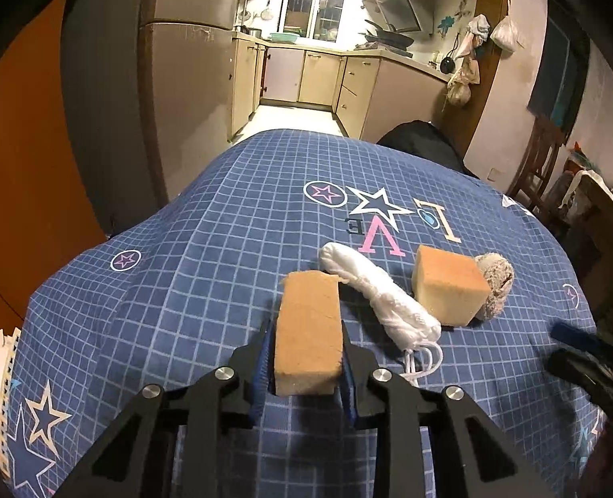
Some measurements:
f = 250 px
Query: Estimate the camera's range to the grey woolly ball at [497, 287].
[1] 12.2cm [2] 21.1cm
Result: 1
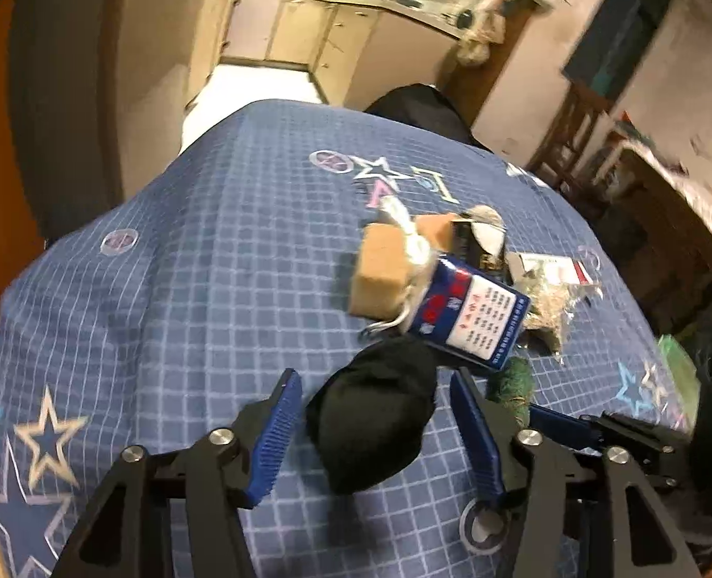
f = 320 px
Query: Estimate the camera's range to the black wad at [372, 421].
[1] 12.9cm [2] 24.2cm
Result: 1
